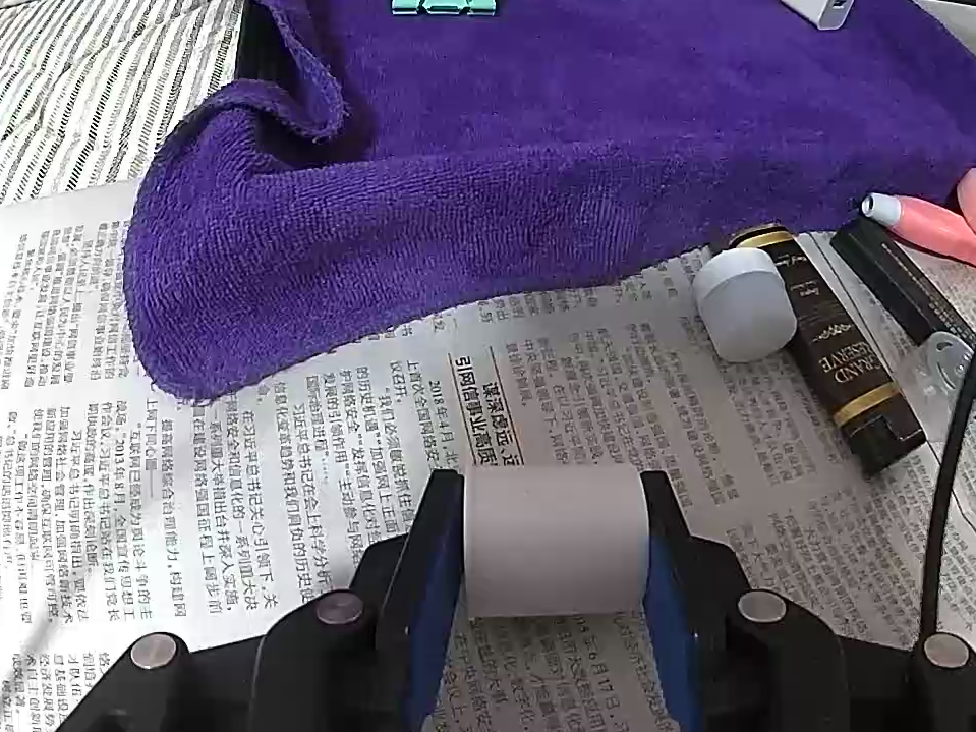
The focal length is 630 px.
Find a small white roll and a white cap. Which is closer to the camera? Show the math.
Small white roll: at (554, 536), depth ≈ 9.7 cm
White cap: at (740, 291), depth ≈ 14.7 cm
Depths: 9.7 < 14.7
Answer: small white roll
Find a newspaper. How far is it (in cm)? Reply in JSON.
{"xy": [90, 512], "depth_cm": 10.5}
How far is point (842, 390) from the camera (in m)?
0.147
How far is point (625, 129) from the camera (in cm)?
19.6
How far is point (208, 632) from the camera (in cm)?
9.9
